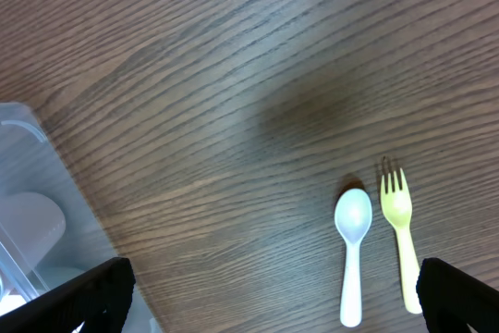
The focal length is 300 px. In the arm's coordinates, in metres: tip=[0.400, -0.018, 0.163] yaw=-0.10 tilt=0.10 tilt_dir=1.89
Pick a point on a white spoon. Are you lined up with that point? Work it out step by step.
White spoon: at (354, 204)
Spot straight below the gripper: (280, 140)
Error right in the image ≈ 0.065 m
Error up in the image ≈ -0.053 m
Image right, in the arm's axes = (cos(yaw), sin(yaw)) = (cos(-0.10), sin(-0.10)) = (0.995, -0.100)
Image up, in the arm's axes = (-sin(yaw), cos(yaw)) = (0.100, 0.995)
Move = error right · image right + error up · image up = 0.065 · (0.995, -0.100) + (-0.053) · (0.100, 0.995) = (0.059, -0.059) m
Goal = tip + move = (0.400, -0.018) + (0.059, -0.059) = (0.459, -0.077) m
Distance to move = √(0.059² + (-0.059)²) = 0.083 m
Lined up (within 0.02 m)? 0.083 ≥ 0.02, so no
